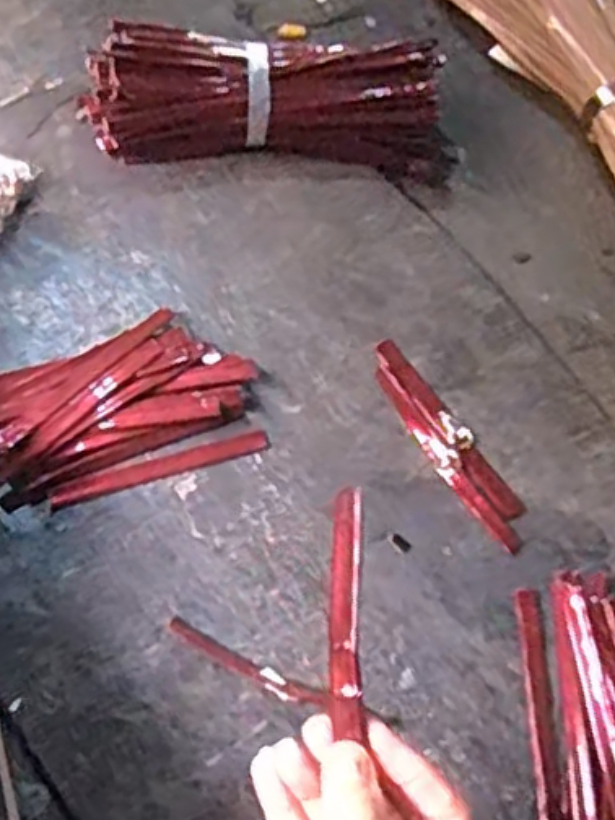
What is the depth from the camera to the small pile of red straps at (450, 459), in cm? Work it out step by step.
Edge pixels: (376, 345), (519, 545)
Physical size across the view ~ 16.4 cm
Size in the image = sqrt((519 - 376)**2 + (545 - 345)**2) = 246 px
Focal length ~ 970 px
Depth = focal length * physical size / size in the image = 970 * 16.4 / 246 = 64.7 cm
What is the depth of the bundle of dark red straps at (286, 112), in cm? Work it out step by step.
Edge pixels: (83, 95), (439, 121)
Physical size across the view ~ 26.3 cm
Size in the image = sqrt((439 - 83)**2 + (121 - 95)**2) = 357 px
Depth = focal length * physical size / size in the image = 970 * 26.3 / 357 = 71.5 cm
